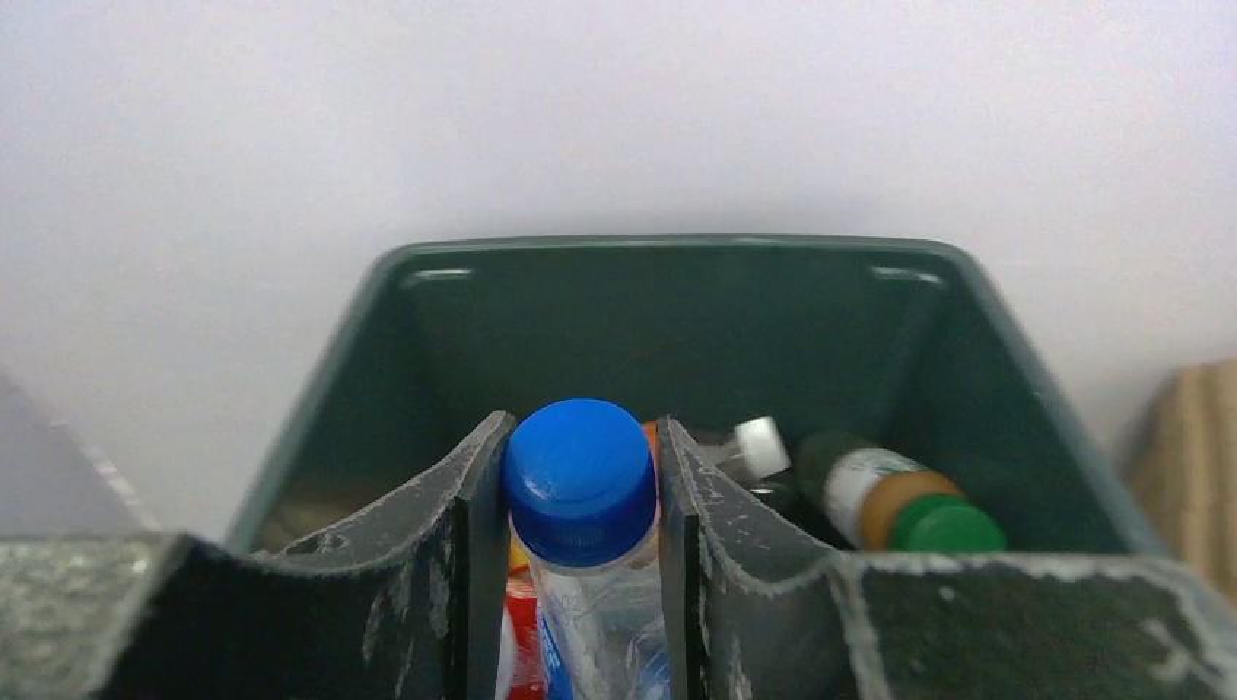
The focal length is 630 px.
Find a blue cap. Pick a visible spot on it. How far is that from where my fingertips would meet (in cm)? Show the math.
Where the fingertips would meet: pixel (591, 428), depth ≈ 14.9 cm
Blue cap: pixel (578, 460), depth ≈ 11.7 cm
Ahead = object depth - fingertip depth = 11.7 - 14.9 = -3.2 cm
Right of the fingertips ≈ -0.1 cm
Down from the fingertips ≈ 0.2 cm
Straight-line distance = √(ahead² + right² + down²) = √((-3.2)² + (-0.1)² + 0.2²) = 3.2 cm
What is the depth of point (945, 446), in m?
0.323
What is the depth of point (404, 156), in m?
0.336
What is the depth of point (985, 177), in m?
0.360
